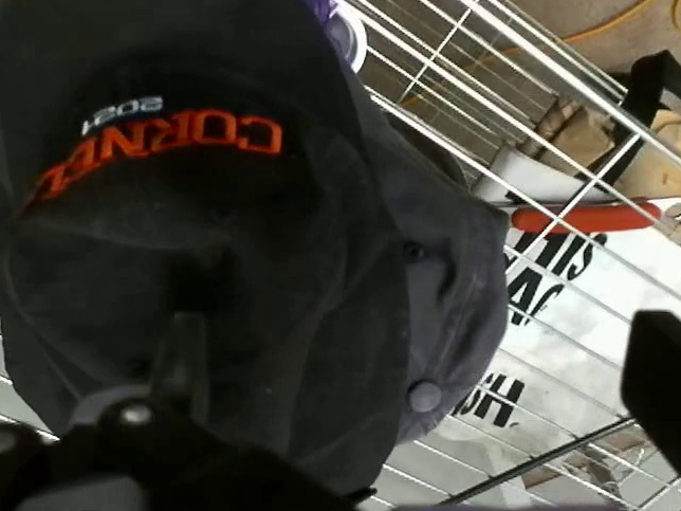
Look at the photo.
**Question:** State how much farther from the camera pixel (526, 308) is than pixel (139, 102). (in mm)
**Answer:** about 560 millimeters

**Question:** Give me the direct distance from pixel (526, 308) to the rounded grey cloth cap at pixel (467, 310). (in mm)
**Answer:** about 552 millimeters

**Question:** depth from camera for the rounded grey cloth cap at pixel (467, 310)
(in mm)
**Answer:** about 319 millimeters

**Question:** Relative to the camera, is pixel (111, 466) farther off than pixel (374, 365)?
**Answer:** no

